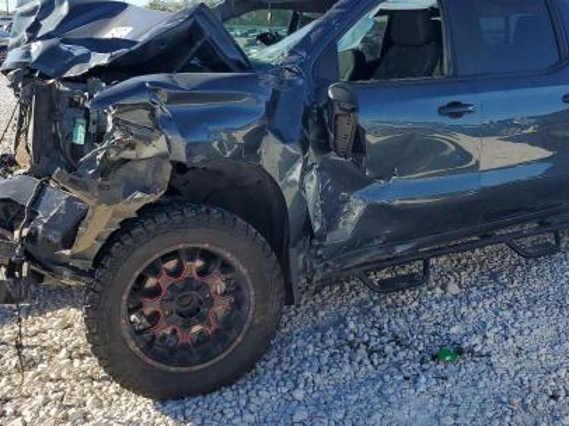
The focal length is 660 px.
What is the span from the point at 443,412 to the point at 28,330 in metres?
2.29

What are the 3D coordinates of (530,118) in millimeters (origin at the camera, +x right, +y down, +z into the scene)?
(1486, -572, 3859)

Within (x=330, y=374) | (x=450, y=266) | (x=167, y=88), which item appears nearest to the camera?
(x=167, y=88)

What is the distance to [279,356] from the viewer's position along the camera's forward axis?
11.6 feet

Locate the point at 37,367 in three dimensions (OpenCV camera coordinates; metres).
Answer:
(-1.21, 0.76, 3.40)

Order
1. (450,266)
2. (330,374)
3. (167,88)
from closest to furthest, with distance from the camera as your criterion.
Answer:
(167,88) < (330,374) < (450,266)

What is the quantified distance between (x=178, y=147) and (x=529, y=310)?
245 centimetres

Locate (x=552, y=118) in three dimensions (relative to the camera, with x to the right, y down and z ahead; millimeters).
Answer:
(1667, -588, 3957)

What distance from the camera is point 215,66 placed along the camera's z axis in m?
3.23

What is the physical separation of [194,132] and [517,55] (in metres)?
2.18

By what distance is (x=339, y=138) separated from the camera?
318cm

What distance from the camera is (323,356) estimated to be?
3.53 meters

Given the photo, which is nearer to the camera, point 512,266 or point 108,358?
point 108,358

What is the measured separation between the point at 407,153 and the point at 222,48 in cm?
108

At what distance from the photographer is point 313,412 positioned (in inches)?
122

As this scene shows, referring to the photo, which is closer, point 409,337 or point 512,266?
point 409,337

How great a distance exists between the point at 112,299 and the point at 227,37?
52.3 inches

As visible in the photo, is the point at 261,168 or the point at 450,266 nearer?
the point at 261,168

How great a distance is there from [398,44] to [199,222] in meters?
1.74

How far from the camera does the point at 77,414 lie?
9.93 ft

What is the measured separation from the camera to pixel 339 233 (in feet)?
11.0

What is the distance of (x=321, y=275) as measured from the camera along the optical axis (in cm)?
341

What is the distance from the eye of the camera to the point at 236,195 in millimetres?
3398
